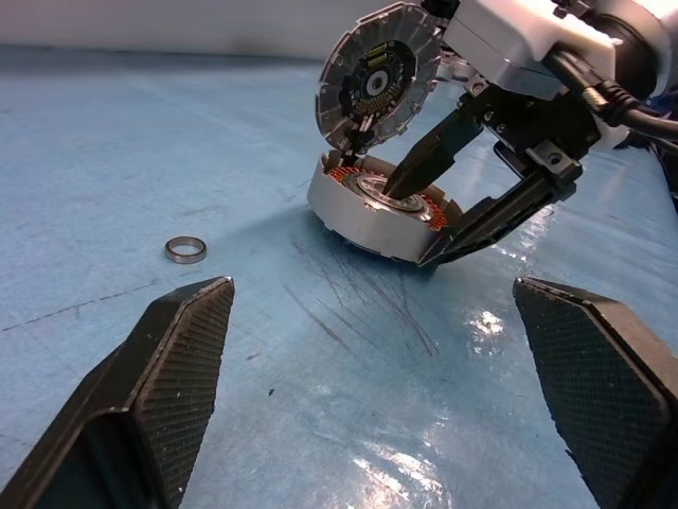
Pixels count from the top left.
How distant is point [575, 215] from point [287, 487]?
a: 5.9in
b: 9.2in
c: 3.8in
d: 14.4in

d

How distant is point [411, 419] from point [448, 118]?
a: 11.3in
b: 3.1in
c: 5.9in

c

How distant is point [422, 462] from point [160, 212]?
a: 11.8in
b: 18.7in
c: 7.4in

c

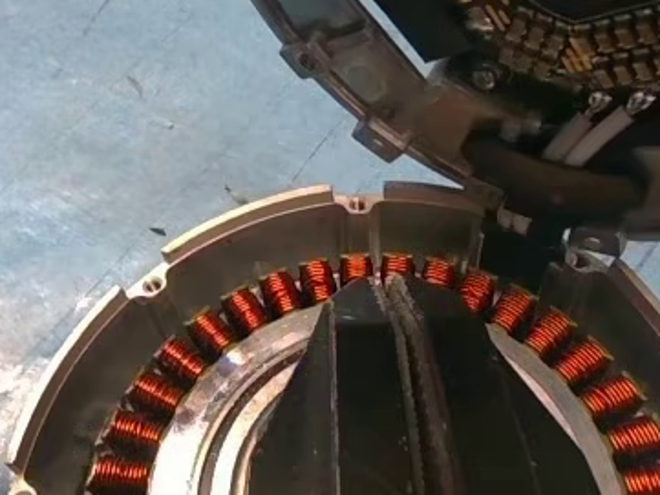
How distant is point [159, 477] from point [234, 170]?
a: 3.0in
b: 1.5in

a

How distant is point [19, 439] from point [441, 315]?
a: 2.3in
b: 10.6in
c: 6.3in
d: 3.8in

a

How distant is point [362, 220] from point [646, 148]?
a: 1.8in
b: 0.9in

a

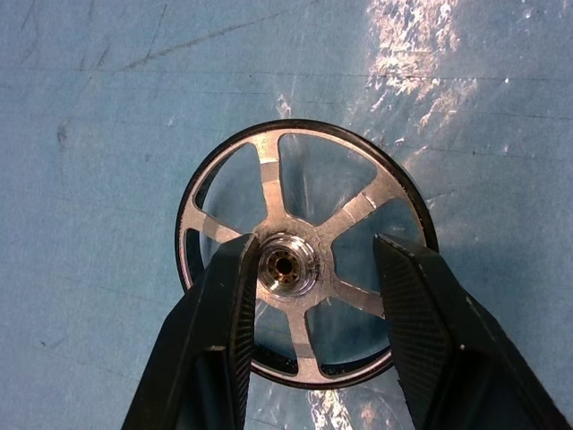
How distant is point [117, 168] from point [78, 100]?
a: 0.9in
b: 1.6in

b

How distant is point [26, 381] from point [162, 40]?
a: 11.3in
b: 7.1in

b

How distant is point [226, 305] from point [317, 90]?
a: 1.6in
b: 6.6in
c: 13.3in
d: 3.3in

d

